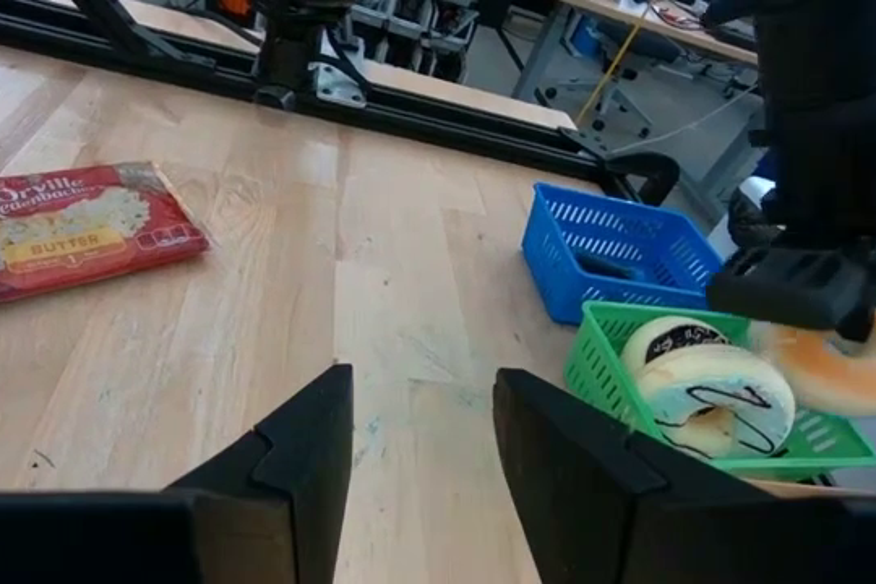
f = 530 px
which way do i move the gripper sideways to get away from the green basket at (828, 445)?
left
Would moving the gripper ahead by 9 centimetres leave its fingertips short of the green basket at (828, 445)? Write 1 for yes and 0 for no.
1
